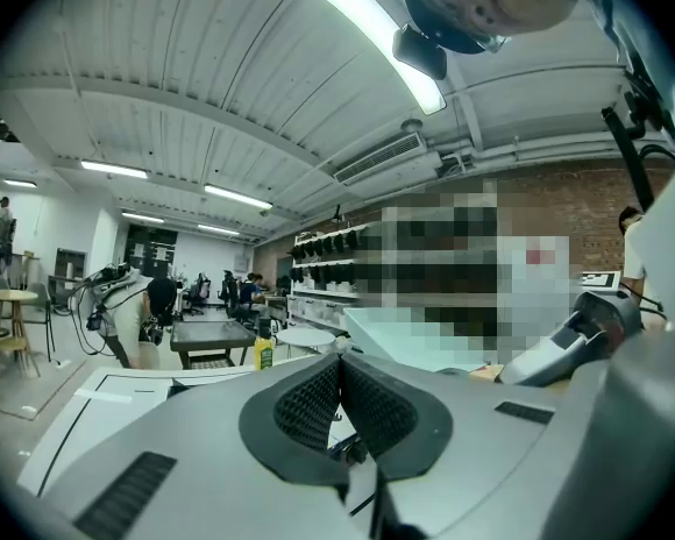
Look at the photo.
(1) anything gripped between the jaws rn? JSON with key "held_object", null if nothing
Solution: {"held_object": null}
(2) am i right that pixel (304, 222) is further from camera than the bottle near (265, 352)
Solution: yes
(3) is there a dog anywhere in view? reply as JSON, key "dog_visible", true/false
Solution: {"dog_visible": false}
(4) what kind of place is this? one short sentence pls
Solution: It's an indoor workshop or lab space with a white ceiling and a brick wall.
